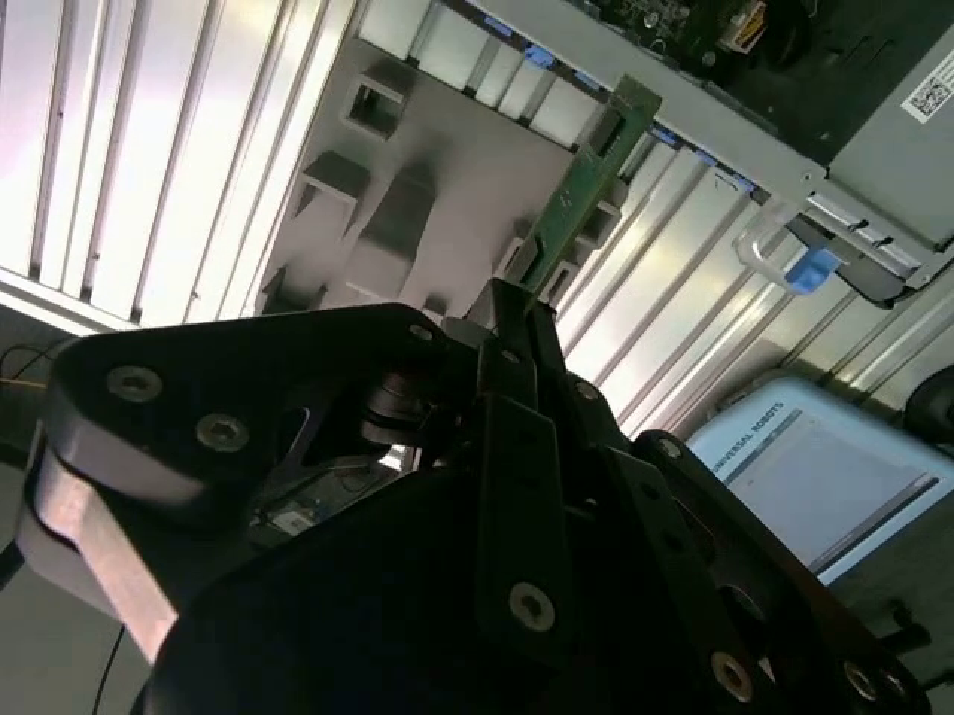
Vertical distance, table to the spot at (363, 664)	37.2 cm
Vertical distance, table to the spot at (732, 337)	0.0 cm
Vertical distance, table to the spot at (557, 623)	36.5 cm
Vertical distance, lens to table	40.4 cm
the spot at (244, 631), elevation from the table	37.2 cm
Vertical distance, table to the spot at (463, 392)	30.7 cm
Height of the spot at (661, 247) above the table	0.0 cm
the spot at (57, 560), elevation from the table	35.4 cm
